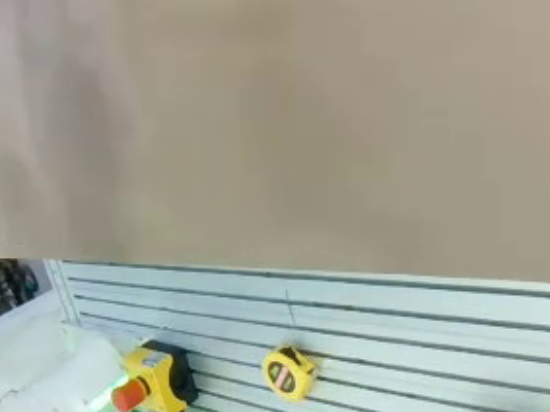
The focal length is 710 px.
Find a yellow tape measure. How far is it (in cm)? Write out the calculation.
Position in the image: (288, 370)
Edge pixels: (265, 357), (309, 386)
Span in the image = √((309 − 265)² + (386 − 357)²) = 53 px
True span ≈ 5.9 cm
Depth = focal length × true span / span in the image = 710 × 5.9 / 53 = 79.0 cm
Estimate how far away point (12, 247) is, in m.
0.83
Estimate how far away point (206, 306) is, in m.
0.85
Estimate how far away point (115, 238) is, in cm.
65.7
